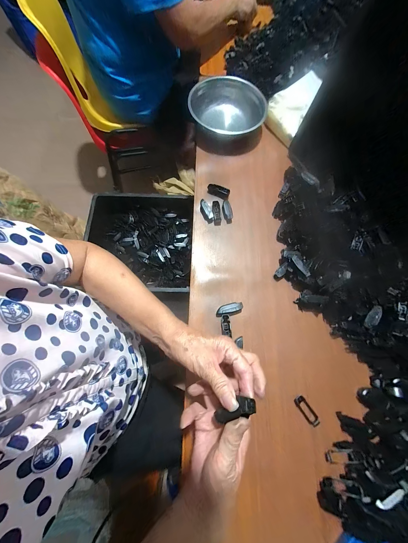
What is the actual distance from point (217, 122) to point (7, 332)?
0.676 meters

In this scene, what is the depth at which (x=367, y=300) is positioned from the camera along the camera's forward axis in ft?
1.263

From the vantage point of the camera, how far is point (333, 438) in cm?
34.7

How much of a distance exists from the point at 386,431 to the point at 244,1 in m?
1.212

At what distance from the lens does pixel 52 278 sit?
255 mm

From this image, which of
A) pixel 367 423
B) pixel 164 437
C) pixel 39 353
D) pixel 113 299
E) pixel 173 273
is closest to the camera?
pixel 39 353

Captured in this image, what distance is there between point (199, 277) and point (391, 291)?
1.257 ft

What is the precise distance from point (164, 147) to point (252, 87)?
20.49 inches

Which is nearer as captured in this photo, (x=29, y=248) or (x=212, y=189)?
(x=29, y=248)

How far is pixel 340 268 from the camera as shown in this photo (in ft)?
1.283

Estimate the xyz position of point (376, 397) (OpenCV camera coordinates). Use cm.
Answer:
(32.0, 23.5, 35.6)

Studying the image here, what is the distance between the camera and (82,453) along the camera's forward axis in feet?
0.769

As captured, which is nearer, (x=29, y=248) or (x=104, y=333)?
(x=29, y=248)

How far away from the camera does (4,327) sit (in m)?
0.187

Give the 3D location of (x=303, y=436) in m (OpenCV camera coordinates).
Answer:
(0.180, 0.301, 0.349)

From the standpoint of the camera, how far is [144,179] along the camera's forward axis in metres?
1.083

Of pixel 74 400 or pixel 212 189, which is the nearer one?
pixel 74 400

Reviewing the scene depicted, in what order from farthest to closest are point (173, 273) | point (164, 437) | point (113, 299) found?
1. point (173, 273)
2. point (164, 437)
3. point (113, 299)

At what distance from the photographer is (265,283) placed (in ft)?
1.397

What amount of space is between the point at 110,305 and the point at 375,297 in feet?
1.641

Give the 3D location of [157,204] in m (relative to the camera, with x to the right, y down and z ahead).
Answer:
(-0.208, -0.304, 0.864)

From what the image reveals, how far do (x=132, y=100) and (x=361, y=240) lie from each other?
0.878 meters

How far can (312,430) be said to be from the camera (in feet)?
1.146
